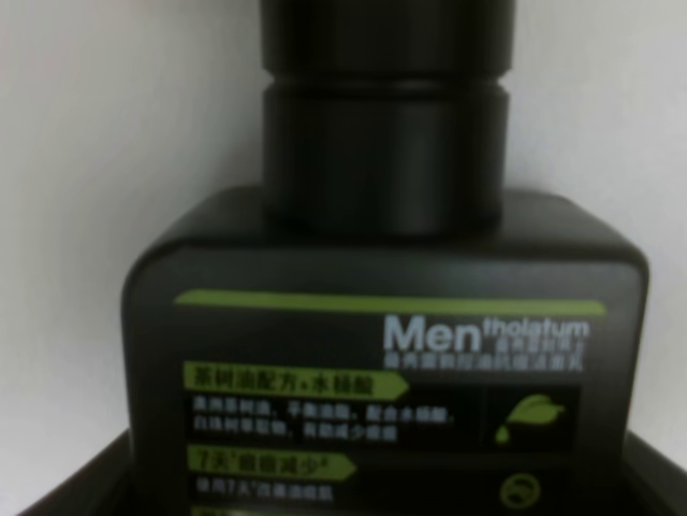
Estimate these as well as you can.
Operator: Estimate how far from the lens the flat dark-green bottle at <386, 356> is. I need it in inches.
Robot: 2.8
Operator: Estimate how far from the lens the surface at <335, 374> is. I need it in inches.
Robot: 2.8
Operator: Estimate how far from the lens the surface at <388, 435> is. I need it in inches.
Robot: 2.9
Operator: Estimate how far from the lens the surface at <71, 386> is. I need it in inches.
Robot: 4.6
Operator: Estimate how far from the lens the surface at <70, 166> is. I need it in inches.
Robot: 4.1
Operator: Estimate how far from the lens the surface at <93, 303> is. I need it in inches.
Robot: 4.4
